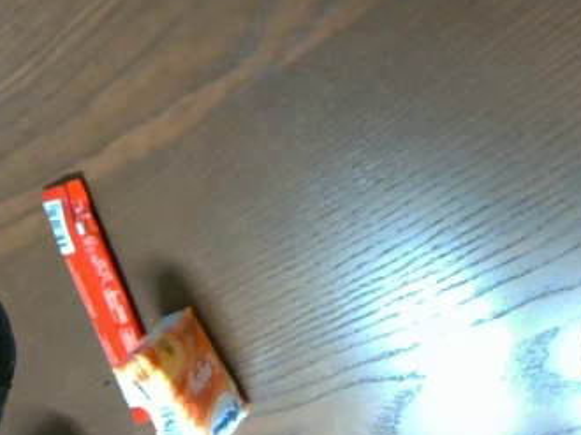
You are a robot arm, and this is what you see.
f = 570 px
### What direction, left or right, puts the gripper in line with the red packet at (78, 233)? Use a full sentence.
To line up with the red packet at (78, 233), the gripper must shift left.

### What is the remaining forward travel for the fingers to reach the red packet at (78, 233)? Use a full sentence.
The approach-axis offset between the TCP and the red packet at (78, 233) is 21.1 centimetres.

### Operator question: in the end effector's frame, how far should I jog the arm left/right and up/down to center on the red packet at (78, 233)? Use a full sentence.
Aligning the claw with the red packet at (78, 233) in the gripper's frame takes 12.7 centimetres left and 11.9 centimetres down.

